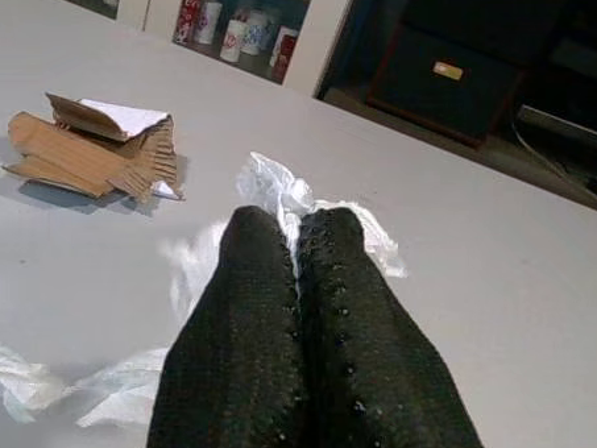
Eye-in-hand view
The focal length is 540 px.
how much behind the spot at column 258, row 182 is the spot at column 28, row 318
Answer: About 99 millimetres
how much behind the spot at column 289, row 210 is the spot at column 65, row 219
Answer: About 171 millimetres
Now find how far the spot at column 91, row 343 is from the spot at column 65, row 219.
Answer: About 89 millimetres
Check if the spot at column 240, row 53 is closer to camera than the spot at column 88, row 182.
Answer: No
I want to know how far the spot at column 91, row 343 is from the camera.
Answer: About 216 millimetres
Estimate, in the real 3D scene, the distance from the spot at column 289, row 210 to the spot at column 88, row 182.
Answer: About 223 millimetres
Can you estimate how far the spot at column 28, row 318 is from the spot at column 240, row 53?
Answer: About 919 millimetres
